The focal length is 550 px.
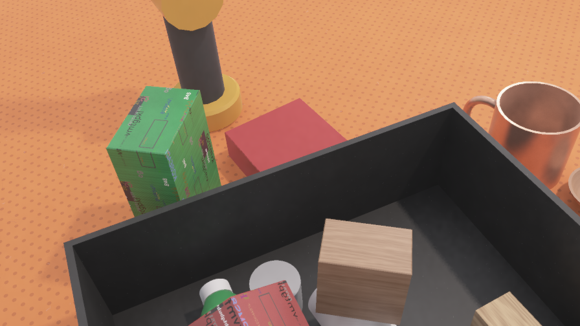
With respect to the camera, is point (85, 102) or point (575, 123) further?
point (85, 102)

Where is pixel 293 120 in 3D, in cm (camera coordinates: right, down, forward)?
(0.4, -5.3, 68.3)

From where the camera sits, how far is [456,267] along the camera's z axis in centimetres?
56.3

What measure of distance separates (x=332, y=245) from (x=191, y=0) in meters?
0.34

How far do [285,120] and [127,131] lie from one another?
9.23 inches

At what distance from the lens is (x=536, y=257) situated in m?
0.52

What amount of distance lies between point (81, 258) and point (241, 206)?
0.488 ft

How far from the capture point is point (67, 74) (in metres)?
0.86

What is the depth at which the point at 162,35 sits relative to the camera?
92.5 cm

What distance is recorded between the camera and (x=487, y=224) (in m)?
0.58

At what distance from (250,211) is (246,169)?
13.6cm

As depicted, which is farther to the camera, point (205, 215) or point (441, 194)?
point (441, 194)

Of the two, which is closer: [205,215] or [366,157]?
[205,215]

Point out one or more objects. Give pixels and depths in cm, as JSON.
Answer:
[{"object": "mug", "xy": [536, 116], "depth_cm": 65.5}, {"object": "box", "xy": [164, 149], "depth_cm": 47.9}, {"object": "block", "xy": [364, 271], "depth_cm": 41.2}]

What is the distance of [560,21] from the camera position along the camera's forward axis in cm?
87.7

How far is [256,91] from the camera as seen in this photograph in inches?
31.45

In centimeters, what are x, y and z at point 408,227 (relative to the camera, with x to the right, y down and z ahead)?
(13.1, 7.1, 60.4)

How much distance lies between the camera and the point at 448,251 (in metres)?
0.58
